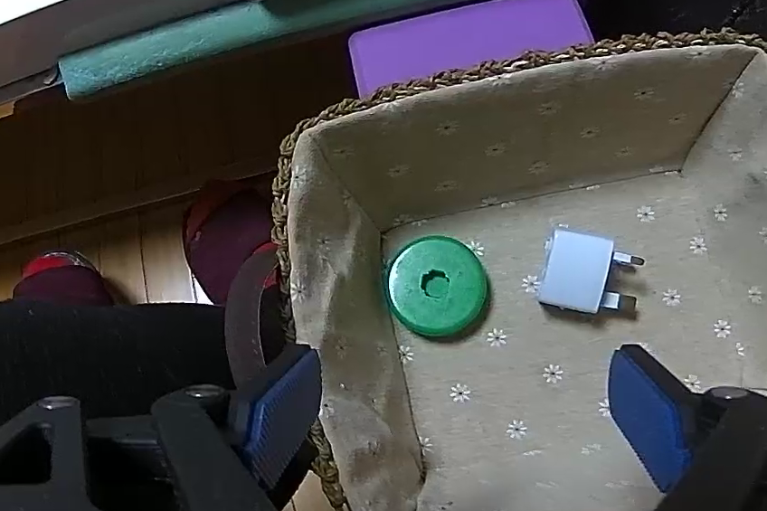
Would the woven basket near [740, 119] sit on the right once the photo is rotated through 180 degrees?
No
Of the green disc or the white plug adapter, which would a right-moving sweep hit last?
The white plug adapter
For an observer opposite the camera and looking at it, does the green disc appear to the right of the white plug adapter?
Yes
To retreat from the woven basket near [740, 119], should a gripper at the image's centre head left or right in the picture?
Left
